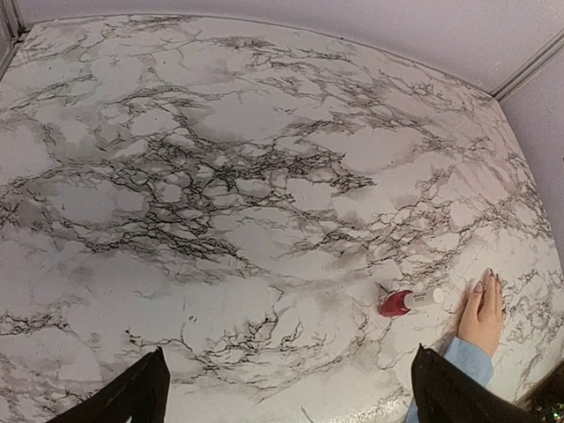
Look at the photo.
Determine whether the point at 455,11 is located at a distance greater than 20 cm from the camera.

Yes

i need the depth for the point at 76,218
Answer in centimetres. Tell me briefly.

Roughly 25.3 cm from the viewpoint.

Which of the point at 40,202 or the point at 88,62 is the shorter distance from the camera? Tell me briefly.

The point at 40,202 sits closer.

